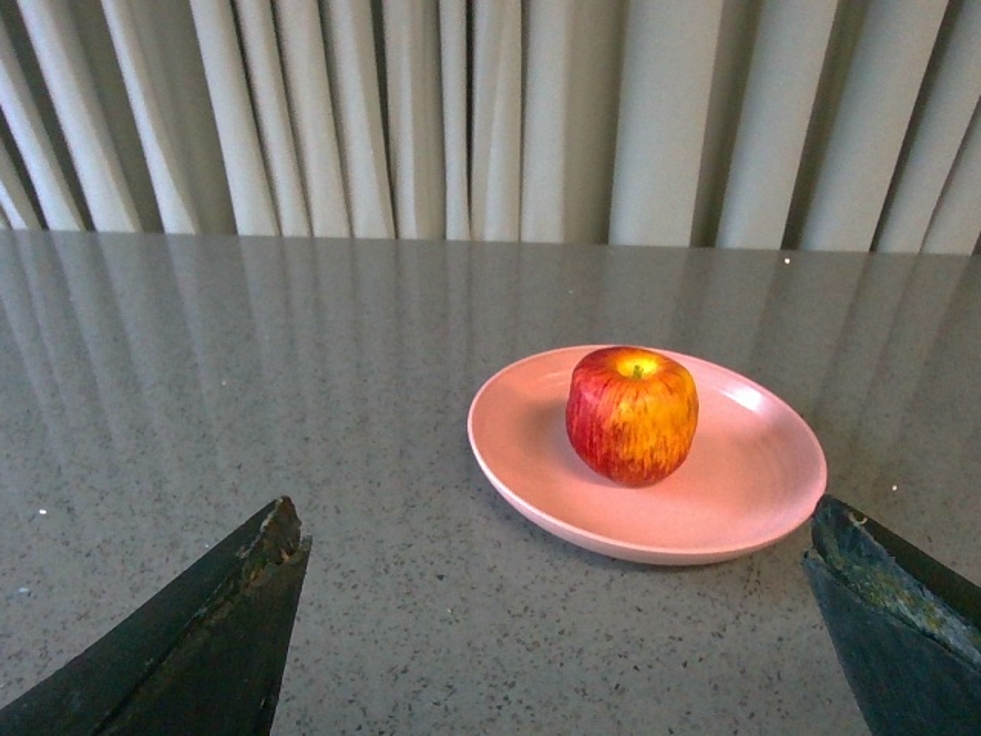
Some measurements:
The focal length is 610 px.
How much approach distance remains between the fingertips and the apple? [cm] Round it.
17
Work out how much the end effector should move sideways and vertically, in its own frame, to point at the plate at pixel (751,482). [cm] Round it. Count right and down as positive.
(+13, +15)
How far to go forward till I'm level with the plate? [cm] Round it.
18
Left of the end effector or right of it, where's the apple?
right
